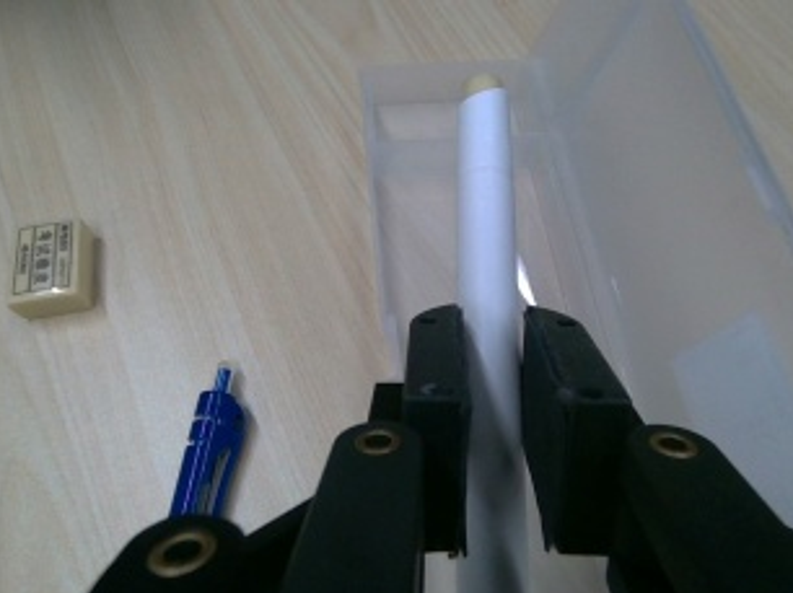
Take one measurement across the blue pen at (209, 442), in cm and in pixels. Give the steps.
True span ≈ 1.5 cm
Opposite edges: (191, 438), (239, 450)
Apparent span = sqrt((239 - 191)^2 + (450 - 438)^2) = 49 px
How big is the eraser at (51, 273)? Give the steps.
True span ≈ 3.3 cm
Opposite edges: (51, 223), (51, 314)
Apparent span = 314 - 223 = 91 px
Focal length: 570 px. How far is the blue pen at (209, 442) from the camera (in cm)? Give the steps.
Depth = focal length * true span / apparent span = 570 * 1.5 / 49 = 17.4 cm
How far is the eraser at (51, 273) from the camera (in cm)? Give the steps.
Depth = focal length * true span / apparent span = 570 * 3.3 / 91 = 20.7 cm
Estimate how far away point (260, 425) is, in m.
0.184
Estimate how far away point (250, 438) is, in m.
0.182
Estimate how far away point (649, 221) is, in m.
0.169
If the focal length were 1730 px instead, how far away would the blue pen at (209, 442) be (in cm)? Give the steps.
Depth = focal length * true span / apparent span = 1730 * 1.5 / 49 = 53.0 cm
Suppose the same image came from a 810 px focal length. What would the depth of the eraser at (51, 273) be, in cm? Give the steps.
Depth = focal length * true span / apparent span = 810 * 3.3 / 91 = 29.4 cm
